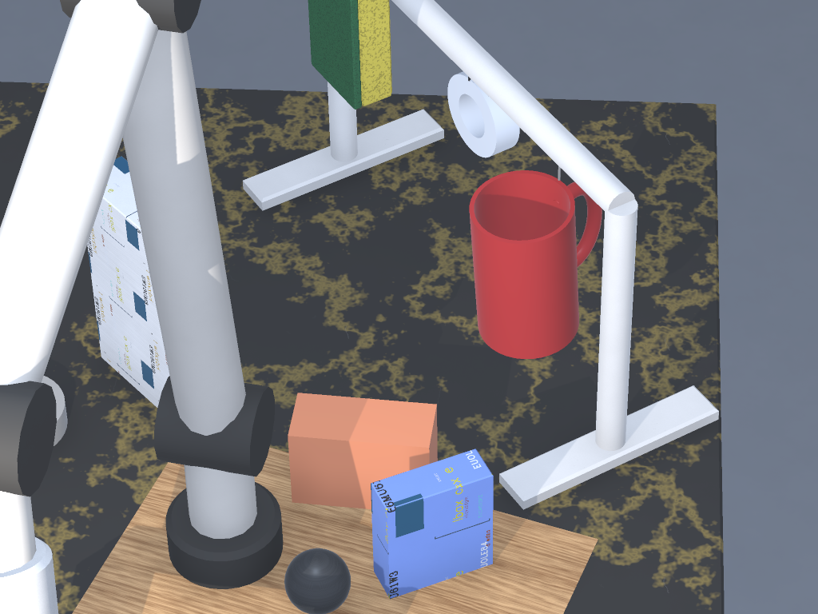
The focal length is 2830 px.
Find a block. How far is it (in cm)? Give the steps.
Location: (355, 446)
Opposite edges: (288, 447), (437, 459)
Size in pixels = sqrt((437 - 288)**2 + (459 - 447)**2) = 149 px
Actual size ~ 9.9 cm
Depth = focal length * actual size / size in pixels = 2830 * 9.9 / 149 = 188.0 cm
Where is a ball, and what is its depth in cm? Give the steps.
Location: (317, 581)
Opposite edges: (284, 581), (350, 581)
Size in pixels = 350 - 284 = 66 px
Actual size ~ 4.2 cm
Depth = focal length * actual size / size in pixels = 2830 * 4.2 / 66 = 180.1 cm
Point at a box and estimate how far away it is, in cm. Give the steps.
Location: (432, 523)
Opposite edges: (373, 543), (492, 503)
Size in pixels = sqrt((492 - 373)**2 + (543 - 503)**2) = 126 px
Actual size ~ 8.1 cm
Depth = focal length * actual size / size in pixels = 2830 * 8.1 / 126 = 181.9 cm
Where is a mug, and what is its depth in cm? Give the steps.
Location: (529, 261)
Opposite edges: (504, 354), (544, 173)
Size in pixels = sqrt((544 - 504)**2 + (354 - 173)**2) = 185 px
Actual size ~ 12.6 cm
Depth = focal length * actual size / size in pixels = 2830 * 12.6 / 185 = 192.7 cm
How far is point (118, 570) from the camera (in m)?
1.859
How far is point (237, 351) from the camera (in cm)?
173.0
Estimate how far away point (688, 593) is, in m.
1.837
